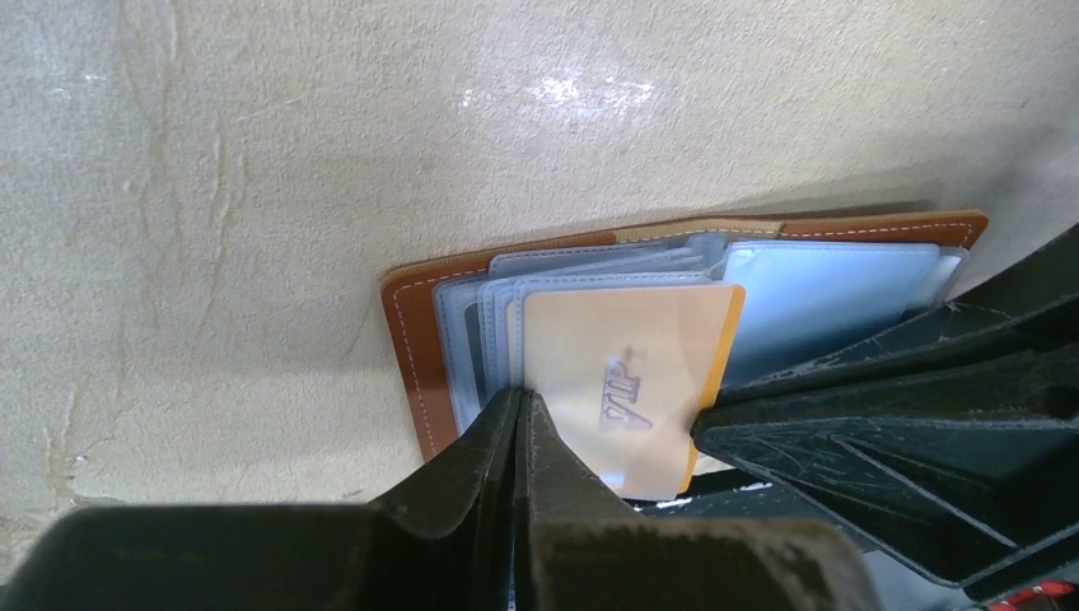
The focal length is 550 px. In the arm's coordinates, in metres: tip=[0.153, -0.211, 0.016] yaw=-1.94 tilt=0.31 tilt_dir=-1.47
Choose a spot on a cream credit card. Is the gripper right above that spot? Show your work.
Cream credit card: pixel (627, 346)
Going straight down, the gripper lands at: (507, 365)
Error right in the image ~ 0.030 m
Error up in the image ~ 0.014 m
Image right, in the arm's axes = (cos(yaw), sin(yaw)) = (cos(-1.94), sin(-1.94)) = (-0.361, -0.933)
Image up, in the arm's axes = (-sin(yaw), cos(yaw)) = (0.933, -0.361)
Move = error right * image right + error up * image up = 0.030 * (-0.361, -0.933) + 0.014 * (0.933, -0.361) = (0.002, -0.033) m
Goal = tip + move = (0.153, -0.211) + (0.002, -0.033) = (0.155, -0.244) m
Length of the move = sqrt(0.002**2 + (-0.033)**2) = 0.033 m
Lined up (within 0.02 m)? 0.033 >= 0.02, so no
